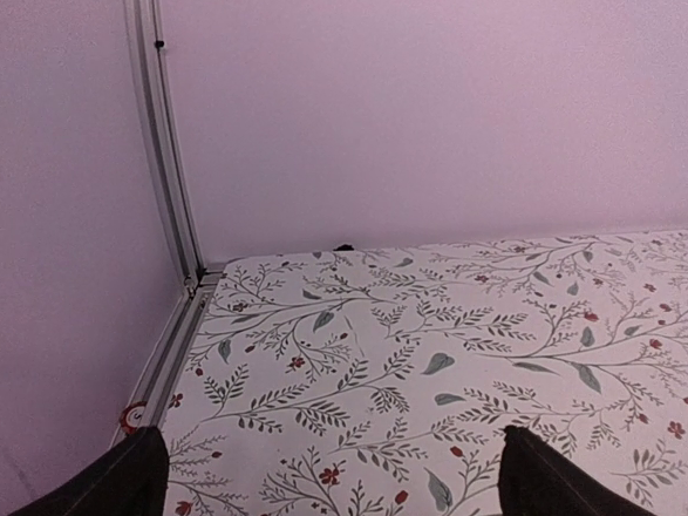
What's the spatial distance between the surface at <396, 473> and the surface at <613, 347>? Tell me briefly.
approx 23.1 cm
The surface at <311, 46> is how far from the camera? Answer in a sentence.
I'd say 40.4 cm.
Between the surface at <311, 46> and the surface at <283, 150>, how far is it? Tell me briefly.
approx 12.8 cm
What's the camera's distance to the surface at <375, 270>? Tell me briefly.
Roughly 45.3 cm.
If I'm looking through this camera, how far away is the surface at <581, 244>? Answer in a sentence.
That's 47.4 cm.
